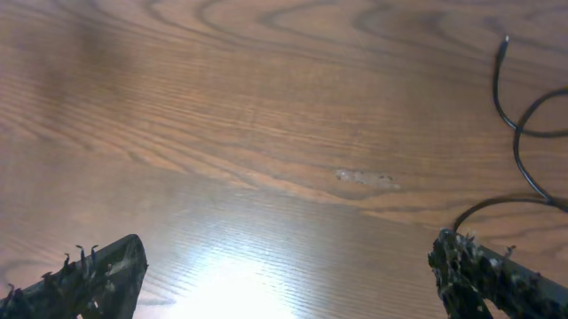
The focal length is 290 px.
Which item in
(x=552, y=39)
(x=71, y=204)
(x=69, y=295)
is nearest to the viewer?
(x=69, y=295)

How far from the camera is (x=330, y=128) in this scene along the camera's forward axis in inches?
15.38

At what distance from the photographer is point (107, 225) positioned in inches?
16.87

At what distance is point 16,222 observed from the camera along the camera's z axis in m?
0.455

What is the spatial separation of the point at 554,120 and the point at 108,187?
1.994 feet

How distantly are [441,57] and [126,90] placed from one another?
0.459m

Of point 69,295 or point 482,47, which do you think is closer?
point 69,295

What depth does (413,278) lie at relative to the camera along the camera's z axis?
35.5 cm

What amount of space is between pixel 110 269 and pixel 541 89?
476 millimetres

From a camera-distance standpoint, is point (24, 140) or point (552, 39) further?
point (24, 140)

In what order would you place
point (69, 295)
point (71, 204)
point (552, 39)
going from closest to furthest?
point (69, 295)
point (552, 39)
point (71, 204)

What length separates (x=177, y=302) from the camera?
0.400 metres

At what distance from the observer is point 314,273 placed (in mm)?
374

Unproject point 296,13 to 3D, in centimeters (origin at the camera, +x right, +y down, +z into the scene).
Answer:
(2.3, -20.9, 41.6)

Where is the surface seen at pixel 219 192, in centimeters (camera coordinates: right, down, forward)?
(-8.7, 4.9, 40.6)

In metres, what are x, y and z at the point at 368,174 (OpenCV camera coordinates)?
(0.114, 0.021, 0.377)

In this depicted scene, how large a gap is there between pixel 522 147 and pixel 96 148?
0.592 meters

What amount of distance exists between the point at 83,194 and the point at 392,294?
46.5 cm

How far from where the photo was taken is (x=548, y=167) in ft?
1.127

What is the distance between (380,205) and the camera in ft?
1.214

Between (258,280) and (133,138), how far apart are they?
0.916ft

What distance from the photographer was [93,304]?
74 mm

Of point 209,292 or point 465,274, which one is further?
point 209,292
